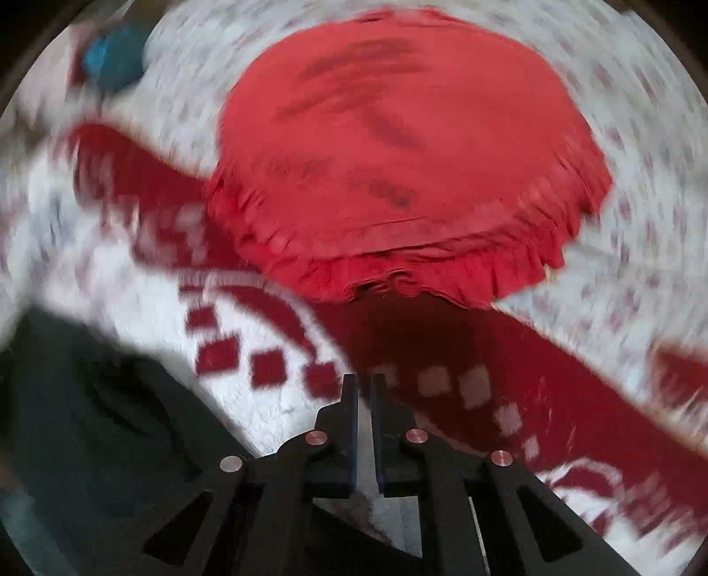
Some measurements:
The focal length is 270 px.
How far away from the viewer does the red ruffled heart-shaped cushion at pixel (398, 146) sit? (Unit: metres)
0.156
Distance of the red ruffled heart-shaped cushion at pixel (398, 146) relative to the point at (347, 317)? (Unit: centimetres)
11.9
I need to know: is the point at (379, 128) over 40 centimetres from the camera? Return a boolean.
false
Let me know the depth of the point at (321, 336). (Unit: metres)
0.158
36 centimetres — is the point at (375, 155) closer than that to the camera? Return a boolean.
true
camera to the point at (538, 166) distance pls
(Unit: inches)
5.7
